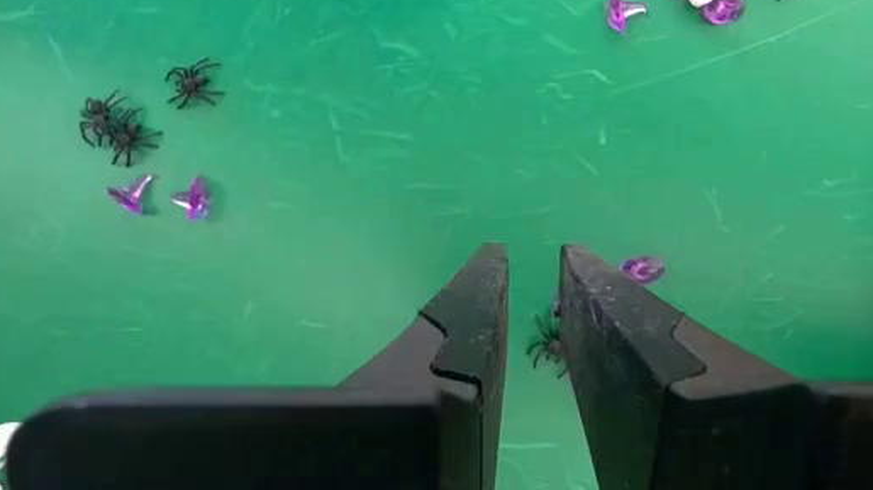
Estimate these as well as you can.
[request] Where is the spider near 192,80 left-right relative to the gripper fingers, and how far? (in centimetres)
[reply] 17.9 to the left
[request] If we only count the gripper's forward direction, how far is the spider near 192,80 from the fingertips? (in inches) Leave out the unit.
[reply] 8.5
